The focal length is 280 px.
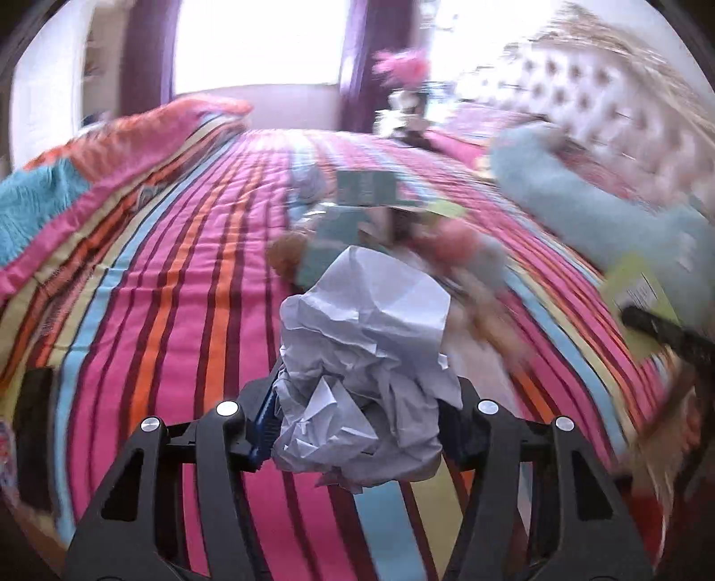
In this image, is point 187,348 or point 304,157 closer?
point 187,348

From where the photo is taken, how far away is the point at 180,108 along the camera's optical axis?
566 mm

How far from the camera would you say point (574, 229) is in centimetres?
51.7

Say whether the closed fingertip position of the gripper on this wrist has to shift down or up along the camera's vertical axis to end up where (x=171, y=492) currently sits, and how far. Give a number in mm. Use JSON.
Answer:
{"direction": "down", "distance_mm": 18}

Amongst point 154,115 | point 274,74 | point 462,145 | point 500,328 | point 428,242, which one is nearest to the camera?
point 500,328

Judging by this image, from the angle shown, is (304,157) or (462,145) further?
(462,145)

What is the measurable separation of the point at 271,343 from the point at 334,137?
1163 millimetres

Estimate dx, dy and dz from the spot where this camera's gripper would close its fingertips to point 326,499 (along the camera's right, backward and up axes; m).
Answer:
(-0.019, -0.005, -0.096)

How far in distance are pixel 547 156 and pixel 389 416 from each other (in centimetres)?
96.3

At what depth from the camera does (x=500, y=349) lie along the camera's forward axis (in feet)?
0.742

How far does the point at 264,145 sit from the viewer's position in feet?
2.841

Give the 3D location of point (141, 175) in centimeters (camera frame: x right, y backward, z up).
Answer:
(-44.5, -39.9, 23.7)

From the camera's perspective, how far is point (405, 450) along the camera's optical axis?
7.3 cm

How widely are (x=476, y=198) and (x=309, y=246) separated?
1.850ft

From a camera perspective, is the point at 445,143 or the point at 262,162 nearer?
the point at 262,162

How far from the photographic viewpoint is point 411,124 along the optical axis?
153.9cm

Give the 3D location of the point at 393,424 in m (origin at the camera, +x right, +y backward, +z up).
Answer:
(0.011, -0.073, -0.039)

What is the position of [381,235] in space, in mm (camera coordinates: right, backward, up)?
(26, -279, 57)

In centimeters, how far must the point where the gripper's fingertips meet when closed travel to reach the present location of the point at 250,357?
12.0

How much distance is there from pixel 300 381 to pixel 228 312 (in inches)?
7.52

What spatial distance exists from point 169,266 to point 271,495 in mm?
280

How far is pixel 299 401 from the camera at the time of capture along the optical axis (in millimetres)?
82

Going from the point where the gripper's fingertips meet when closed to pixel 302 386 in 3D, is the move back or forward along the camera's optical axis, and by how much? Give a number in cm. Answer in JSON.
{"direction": "back", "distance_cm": 4.5}

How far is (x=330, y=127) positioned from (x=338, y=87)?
18.07 inches

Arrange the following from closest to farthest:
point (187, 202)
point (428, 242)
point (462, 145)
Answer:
point (428, 242) < point (187, 202) < point (462, 145)

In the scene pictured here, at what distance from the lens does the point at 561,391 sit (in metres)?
0.207

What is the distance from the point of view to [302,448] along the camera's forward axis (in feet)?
0.222
